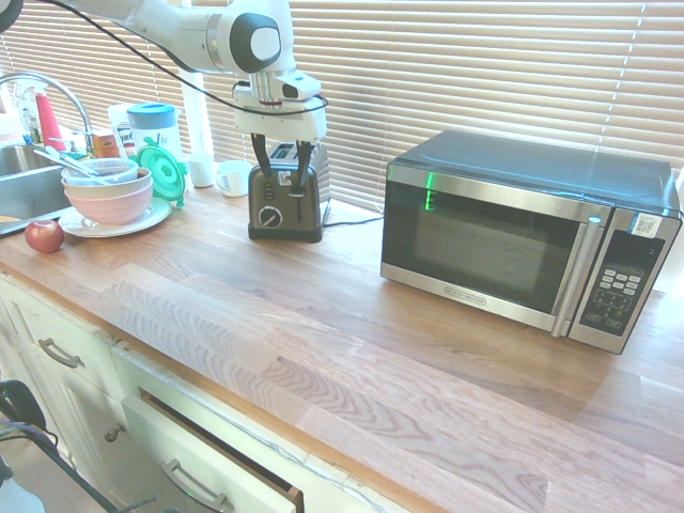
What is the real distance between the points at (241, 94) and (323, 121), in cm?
17.6
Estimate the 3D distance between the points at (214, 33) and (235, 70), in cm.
5.7
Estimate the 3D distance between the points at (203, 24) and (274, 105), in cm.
17.5
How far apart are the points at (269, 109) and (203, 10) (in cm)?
19.5
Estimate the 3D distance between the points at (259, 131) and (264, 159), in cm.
5.7
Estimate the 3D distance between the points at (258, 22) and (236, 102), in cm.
21.5
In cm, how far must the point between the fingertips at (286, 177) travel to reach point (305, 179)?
5.0
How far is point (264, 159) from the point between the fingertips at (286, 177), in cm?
5.8
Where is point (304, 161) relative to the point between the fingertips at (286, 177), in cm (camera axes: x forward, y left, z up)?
-5.9, -4.1, 2.0
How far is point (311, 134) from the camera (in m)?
0.776
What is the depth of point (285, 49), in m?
0.723
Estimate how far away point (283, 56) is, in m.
0.725
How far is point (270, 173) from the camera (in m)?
0.899
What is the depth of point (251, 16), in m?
0.627
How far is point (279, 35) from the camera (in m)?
0.678
